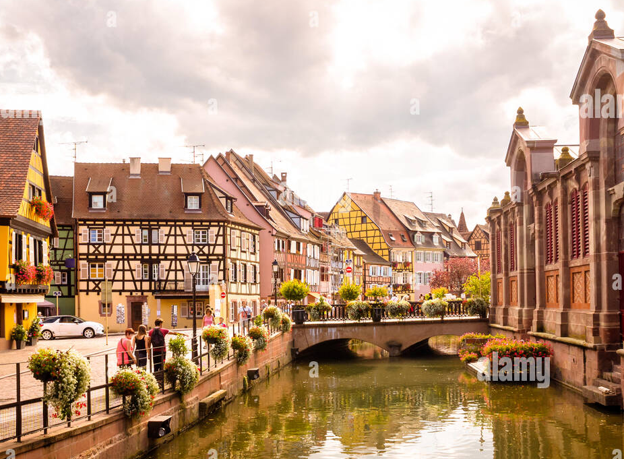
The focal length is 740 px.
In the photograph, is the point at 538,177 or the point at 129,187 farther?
the point at 129,187

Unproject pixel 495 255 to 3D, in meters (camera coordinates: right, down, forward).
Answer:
(10.42, 1.45, 42.16)

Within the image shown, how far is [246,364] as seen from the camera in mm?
29813

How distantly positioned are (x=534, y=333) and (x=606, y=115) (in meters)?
11.6

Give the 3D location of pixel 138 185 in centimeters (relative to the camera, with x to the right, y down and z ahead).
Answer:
(-1228, -310, 5266)

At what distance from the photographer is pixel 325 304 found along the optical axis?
44.3 metres

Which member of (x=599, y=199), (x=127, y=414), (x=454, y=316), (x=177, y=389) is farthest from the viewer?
(x=454, y=316)

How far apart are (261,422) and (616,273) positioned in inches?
480

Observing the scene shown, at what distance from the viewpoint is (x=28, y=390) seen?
471 inches

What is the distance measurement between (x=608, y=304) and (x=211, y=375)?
41.9 feet

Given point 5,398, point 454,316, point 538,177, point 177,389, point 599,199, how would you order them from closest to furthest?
point 5,398 < point 177,389 < point 599,199 < point 538,177 < point 454,316

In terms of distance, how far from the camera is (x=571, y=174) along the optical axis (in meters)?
27.5

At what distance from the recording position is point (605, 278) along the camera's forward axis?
23786 mm

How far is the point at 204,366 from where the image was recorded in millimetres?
23655

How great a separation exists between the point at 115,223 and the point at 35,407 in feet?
129

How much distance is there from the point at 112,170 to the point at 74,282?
859cm

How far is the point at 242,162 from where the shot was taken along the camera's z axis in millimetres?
67936

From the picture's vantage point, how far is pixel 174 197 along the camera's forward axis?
171 ft

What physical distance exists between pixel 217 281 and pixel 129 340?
32.6 metres

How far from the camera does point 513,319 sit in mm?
37014

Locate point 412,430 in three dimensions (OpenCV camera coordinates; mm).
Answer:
(2846, 5676, 21029)

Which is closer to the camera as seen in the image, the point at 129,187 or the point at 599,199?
the point at 599,199

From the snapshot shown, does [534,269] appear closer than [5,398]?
No
